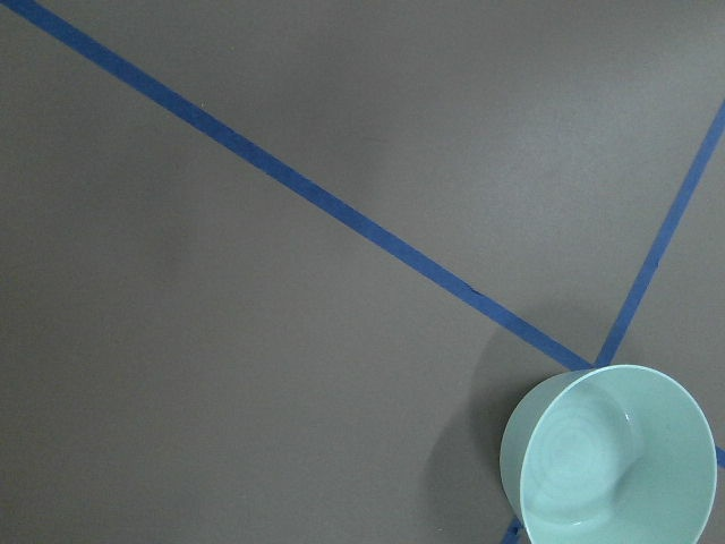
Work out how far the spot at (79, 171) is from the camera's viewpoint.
26.1 centimeters.

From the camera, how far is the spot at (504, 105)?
30.9 centimeters.

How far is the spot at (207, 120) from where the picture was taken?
27.3 centimeters.

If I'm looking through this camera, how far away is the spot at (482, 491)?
30.4 centimeters.

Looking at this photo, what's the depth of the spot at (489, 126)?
30.7 centimeters.

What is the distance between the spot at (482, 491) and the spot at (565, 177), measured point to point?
19.2 centimeters.

